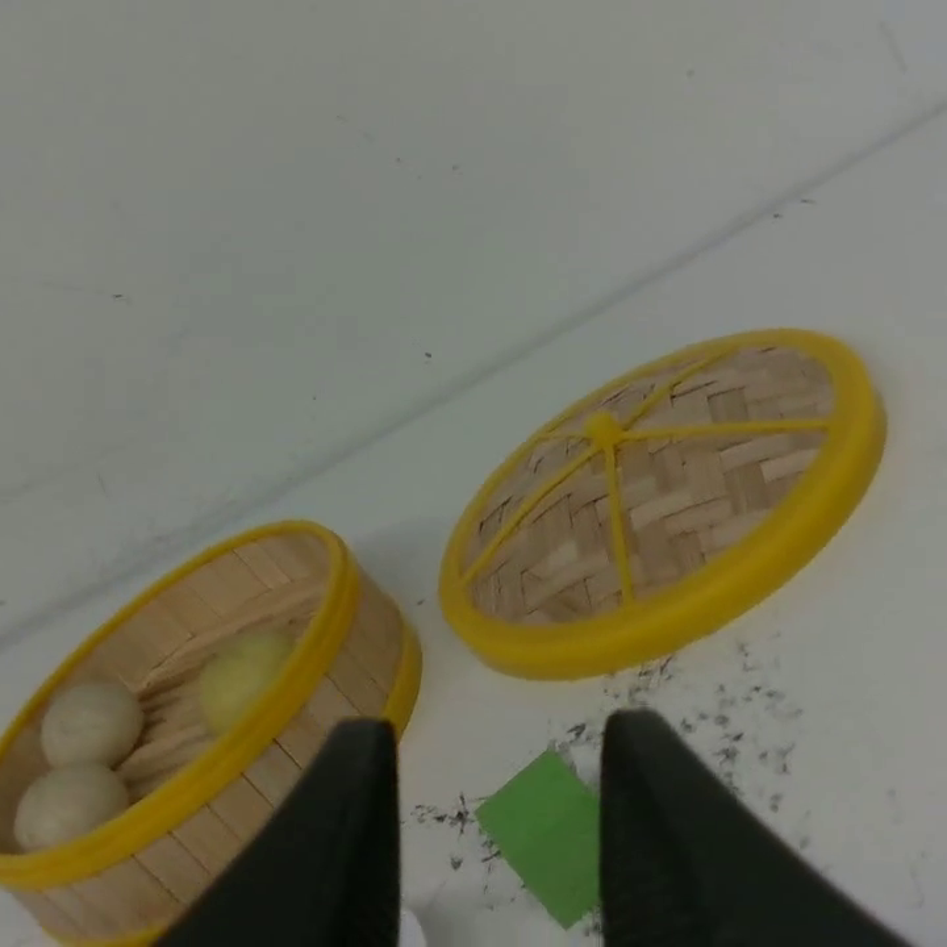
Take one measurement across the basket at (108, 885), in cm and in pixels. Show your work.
Physical span ~ 20.3 cm
Opposite edges: (3, 886), (368, 581)
Span in the image = sqrt((368 - 3)**2 + (886 - 581)**2) = 476 px
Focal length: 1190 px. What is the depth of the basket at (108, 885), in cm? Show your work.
Distance from the camera = focal length * physical span / span in the image = 1190 * 20.3 / 476 = 50.8 cm
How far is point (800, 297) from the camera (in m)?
0.639
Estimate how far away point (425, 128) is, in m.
0.732
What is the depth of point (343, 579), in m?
0.541
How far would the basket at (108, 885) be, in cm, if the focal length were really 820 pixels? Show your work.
Distance from the camera = focal length * physical span / span in the image = 820 * 20.3 / 476 = 35.0 cm
